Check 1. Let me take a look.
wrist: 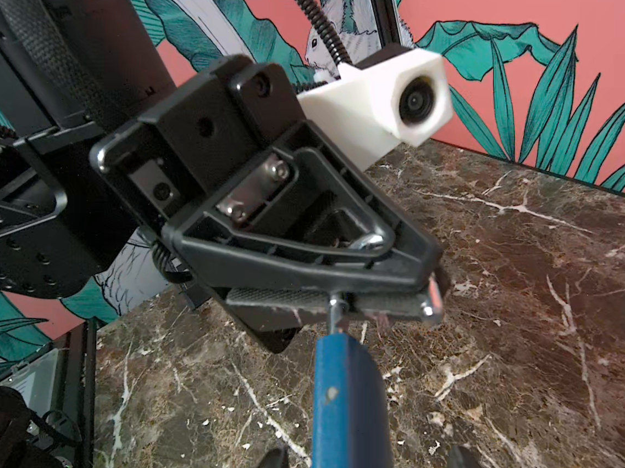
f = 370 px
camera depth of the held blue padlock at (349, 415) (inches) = 3
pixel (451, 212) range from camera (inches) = 22
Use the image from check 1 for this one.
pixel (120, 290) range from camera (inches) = 28
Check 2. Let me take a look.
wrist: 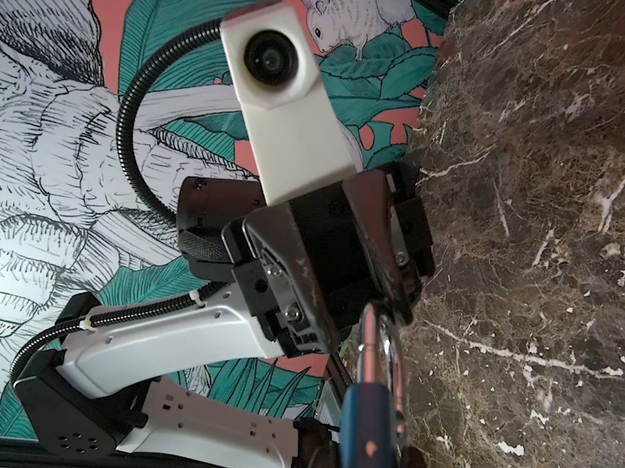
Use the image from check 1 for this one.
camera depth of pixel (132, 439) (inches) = 18
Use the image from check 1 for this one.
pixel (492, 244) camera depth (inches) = 18
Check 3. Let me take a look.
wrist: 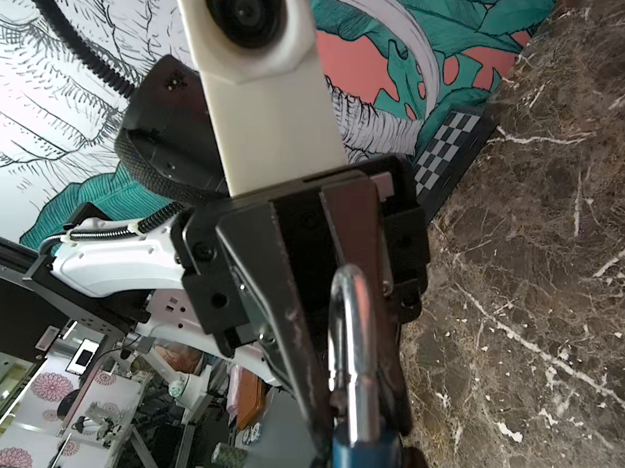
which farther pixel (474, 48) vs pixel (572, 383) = pixel (474, 48)
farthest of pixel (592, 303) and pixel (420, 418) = pixel (420, 418)
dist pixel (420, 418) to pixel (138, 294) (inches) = 14
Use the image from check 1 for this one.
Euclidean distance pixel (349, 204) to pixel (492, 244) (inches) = 16
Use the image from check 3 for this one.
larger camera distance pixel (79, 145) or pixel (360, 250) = pixel (79, 145)
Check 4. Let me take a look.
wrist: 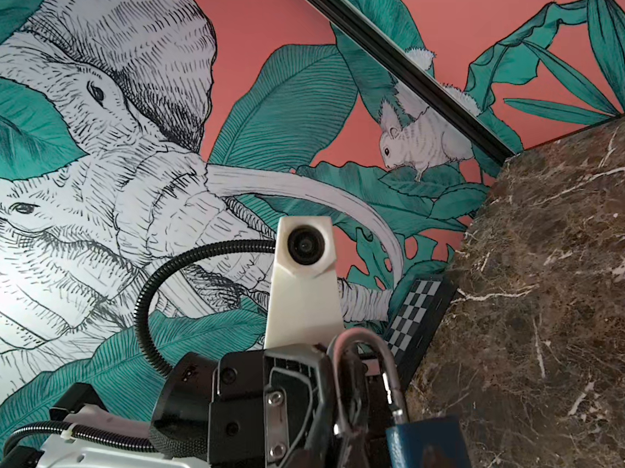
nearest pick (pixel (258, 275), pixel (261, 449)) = pixel (261, 449)
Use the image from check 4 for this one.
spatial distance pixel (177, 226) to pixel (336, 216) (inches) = 12
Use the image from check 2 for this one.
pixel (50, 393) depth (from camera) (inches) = 13
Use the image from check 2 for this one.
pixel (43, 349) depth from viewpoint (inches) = 13
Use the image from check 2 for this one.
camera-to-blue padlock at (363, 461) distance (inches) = 3
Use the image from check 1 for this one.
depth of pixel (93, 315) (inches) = 28
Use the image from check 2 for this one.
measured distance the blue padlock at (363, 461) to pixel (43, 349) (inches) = 14
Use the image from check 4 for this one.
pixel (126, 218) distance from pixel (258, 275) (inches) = 10
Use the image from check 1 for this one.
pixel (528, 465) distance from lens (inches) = 11
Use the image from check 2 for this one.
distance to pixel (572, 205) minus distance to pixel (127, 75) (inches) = -14
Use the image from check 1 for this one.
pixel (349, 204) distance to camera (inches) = 5
